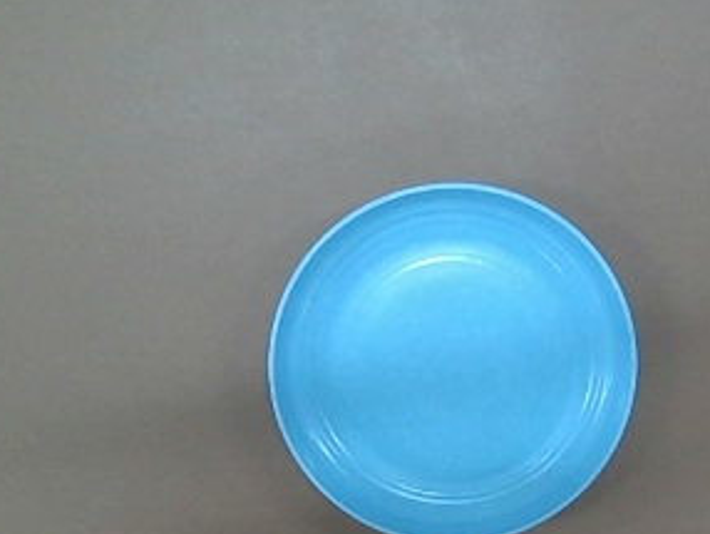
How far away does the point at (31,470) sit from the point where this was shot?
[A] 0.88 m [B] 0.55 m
[B]
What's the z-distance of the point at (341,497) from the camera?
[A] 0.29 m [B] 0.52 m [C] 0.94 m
[B]
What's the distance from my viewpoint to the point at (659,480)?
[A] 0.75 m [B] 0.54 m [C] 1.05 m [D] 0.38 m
[B]
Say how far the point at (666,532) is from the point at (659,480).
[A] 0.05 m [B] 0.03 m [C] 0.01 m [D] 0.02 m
[B]
